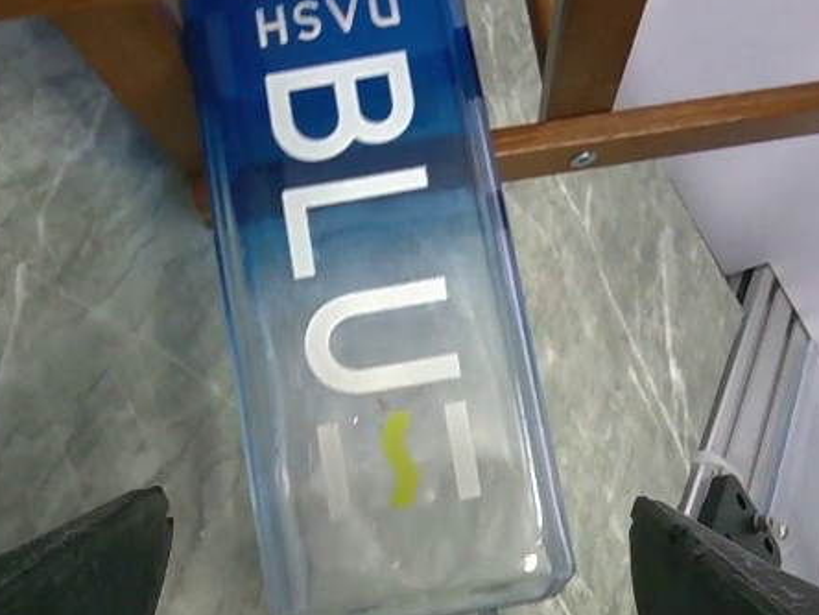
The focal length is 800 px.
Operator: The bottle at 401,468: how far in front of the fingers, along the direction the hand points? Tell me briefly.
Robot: Approx. 0.8 centimeters.
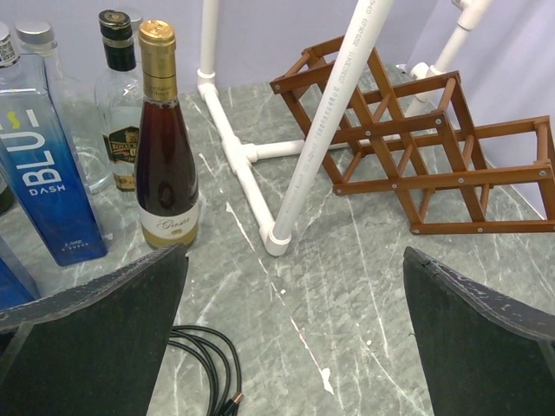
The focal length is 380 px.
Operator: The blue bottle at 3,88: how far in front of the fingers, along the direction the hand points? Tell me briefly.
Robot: Approx. 17.1 centimeters.
